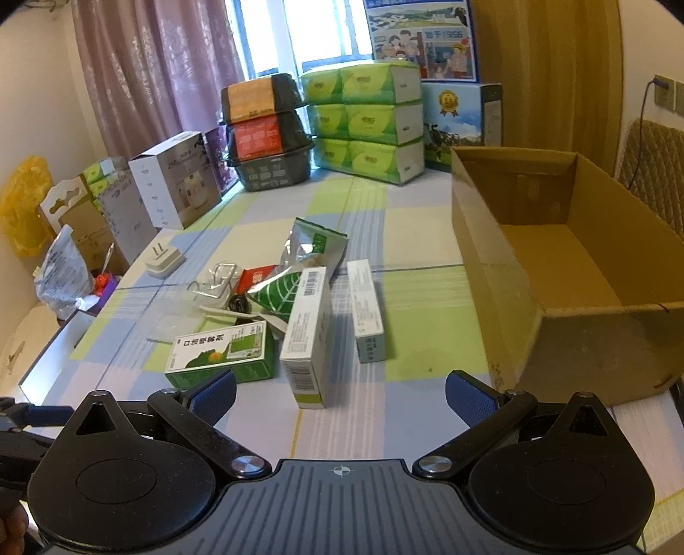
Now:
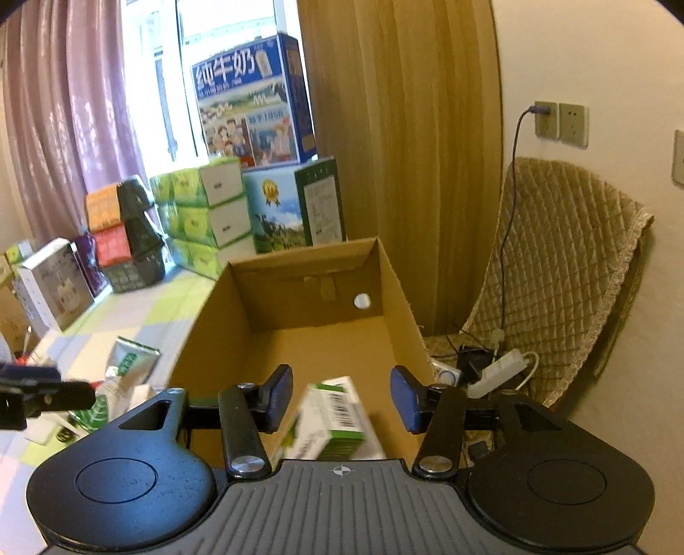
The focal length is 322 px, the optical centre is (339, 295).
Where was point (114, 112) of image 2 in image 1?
[211, 34]
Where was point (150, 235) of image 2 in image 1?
[302, 132]
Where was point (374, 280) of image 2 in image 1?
[567, 190]
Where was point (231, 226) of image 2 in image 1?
[409, 128]
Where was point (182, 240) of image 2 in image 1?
[341, 140]
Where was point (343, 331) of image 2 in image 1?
[539, 231]
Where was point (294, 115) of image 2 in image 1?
[472, 38]
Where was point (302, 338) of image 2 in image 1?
[506, 233]
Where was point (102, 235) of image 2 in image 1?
[245, 127]
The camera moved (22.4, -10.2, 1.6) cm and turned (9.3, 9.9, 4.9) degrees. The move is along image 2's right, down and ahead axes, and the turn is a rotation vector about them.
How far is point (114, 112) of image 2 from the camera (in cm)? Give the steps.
In image 1: (211, 34)
Lens distortion: too large to triangulate
Depth: about 113.4 cm
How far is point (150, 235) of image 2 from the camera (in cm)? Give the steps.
In image 1: (302, 132)
Lens distortion: too large to triangulate
Depth: about 66.2 cm
